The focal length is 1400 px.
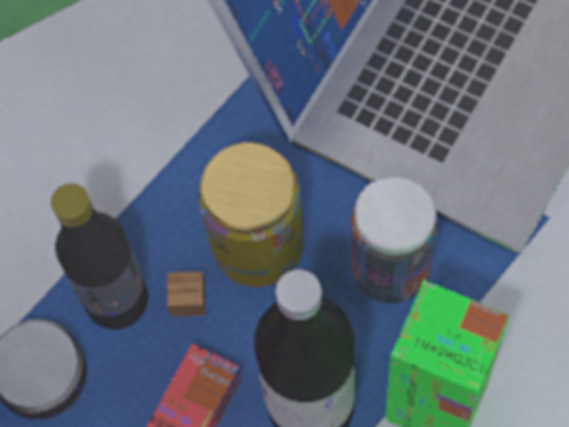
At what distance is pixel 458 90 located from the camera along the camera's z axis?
1.33 m

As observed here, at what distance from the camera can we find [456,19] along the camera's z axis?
135.7 cm

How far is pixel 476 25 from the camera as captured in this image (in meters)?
1.35

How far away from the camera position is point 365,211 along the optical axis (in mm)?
1153

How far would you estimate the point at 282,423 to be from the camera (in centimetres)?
117.1

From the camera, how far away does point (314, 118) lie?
1.32 m

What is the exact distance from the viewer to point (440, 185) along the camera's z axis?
4.242 feet

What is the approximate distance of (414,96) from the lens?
4.359 feet
